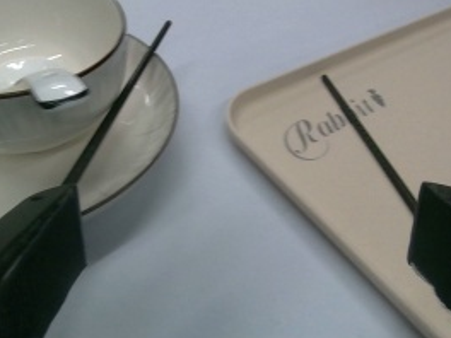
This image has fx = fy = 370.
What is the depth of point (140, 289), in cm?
17.6
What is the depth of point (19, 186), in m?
0.199
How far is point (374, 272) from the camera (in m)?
0.184
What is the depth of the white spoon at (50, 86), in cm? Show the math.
Physical size ≈ 1.7 cm
Edge pixels: (31, 94), (78, 77)
Size in the image = √((78 - 31)² + (94 - 77)²) = 50 px
Depth = focal length · physical size / size in the image = 370 · 1.7 / 50 = 12.6 cm
